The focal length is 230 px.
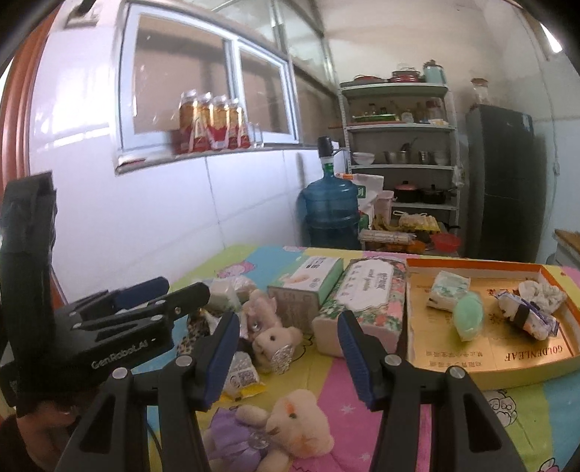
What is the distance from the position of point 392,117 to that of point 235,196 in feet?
5.45

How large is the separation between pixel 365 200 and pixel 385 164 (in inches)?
30.38

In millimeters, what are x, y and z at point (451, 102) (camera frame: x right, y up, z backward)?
(1317, 1147, -1292)

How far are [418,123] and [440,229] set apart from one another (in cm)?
112.3

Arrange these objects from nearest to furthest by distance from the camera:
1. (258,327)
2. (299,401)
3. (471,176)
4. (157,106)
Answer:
(299,401), (258,327), (157,106), (471,176)

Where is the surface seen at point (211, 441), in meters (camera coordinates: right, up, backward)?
(-0.058, -0.148, -0.108)

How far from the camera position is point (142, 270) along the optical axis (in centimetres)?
40.6

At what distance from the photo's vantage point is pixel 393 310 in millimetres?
194

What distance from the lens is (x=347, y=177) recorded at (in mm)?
1322

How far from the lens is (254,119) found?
932 millimetres

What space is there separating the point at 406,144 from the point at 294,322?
7.196 feet

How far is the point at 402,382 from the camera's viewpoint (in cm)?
5.8

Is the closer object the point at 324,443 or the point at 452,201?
the point at 324,443

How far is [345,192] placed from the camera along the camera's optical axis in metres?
1.00

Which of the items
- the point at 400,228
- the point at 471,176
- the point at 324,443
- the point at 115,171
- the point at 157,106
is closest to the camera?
the point at 324,443

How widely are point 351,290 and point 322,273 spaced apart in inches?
1.63

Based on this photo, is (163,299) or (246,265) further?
(246,265)

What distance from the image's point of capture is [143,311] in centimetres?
11.2

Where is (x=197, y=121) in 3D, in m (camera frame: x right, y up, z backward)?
(-0.241, 0.306, -0.513)

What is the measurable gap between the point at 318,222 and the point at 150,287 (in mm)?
926

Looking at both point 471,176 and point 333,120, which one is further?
point 333,120

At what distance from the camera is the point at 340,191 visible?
3.302 ft

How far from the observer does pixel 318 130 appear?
1723mm
